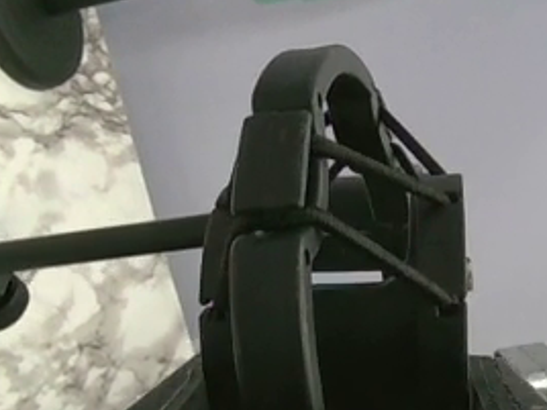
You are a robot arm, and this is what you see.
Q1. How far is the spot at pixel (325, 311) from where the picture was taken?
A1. Roughly 5.2 inches.

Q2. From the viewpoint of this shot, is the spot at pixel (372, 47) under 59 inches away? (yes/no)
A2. Yes.

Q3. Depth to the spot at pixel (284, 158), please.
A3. Roughly 4.4 inches.

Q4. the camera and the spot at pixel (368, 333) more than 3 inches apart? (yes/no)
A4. Yes.

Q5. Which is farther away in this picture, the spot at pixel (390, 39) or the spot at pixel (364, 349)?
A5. The spot at pixel (390, 39).

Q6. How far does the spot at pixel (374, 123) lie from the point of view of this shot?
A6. Roughly 5.8 inches.

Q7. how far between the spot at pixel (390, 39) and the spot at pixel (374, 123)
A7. Roughly 21.3 inches.

